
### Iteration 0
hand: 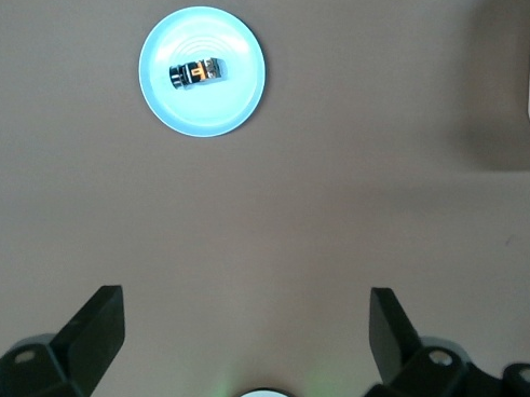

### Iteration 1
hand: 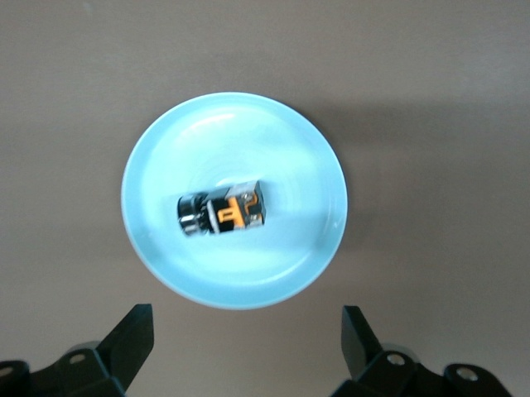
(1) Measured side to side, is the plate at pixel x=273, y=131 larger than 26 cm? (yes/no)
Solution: no

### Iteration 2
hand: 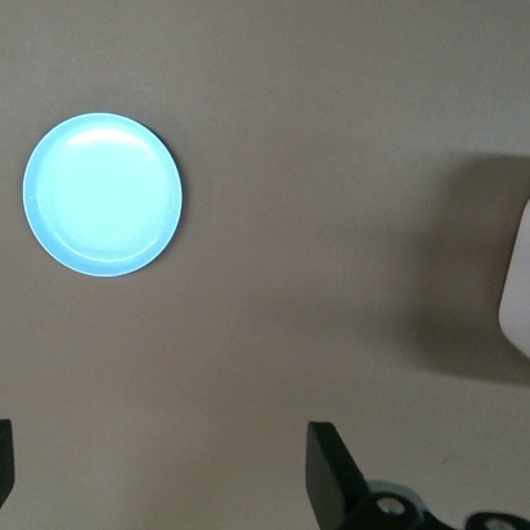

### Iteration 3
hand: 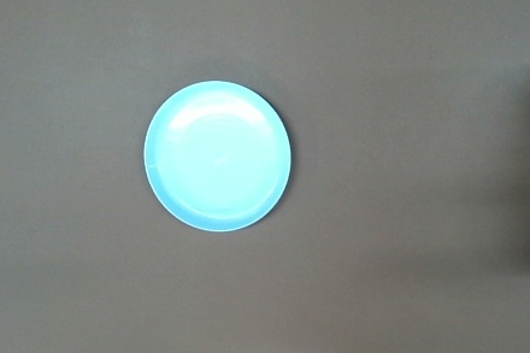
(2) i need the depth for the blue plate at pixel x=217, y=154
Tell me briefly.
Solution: Maybe 59.3 cm.
